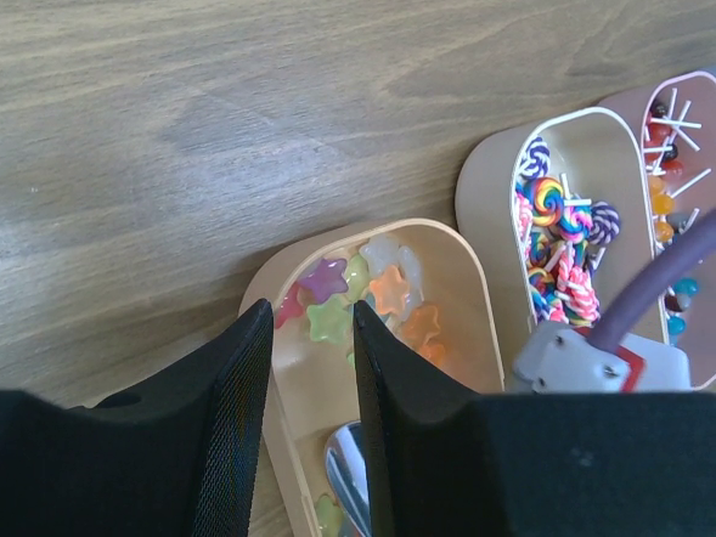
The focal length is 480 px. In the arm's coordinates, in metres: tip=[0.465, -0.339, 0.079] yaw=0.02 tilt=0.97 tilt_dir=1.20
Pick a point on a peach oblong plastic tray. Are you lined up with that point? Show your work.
Peach oblong plastic tray: pixel (311, 388)
Going straight down, the gripper lands at: (258, 297)
Offset right in the image ≈ 0.027 m
Offset up in the image ≈ -0.043 m
Image right, in the arm's axes = (cos(yaw), sin(yaw)) = (cos(0.02), sin(0.02)) = (1.000, 0.020)
Image up, in the arm's axes = (-sin(yaw), cos(yaw)) = (-0.020, 1.000)
Move = offset right × image right + offset up × image up = 0.027 × (1.000, 0.020) + (-0.043) × (-0.020, 1.000) = (0.028, -0.042) m
Target = tip + move = (0.465, -0.339) + (0.028, -0.042) = (0.493, -0.381) m
Distance to move = √(0.028² + (-0.042)²) = 0.050 m
Lined up (within 0.02 m)? 0.050 ≥ 0.02, so no
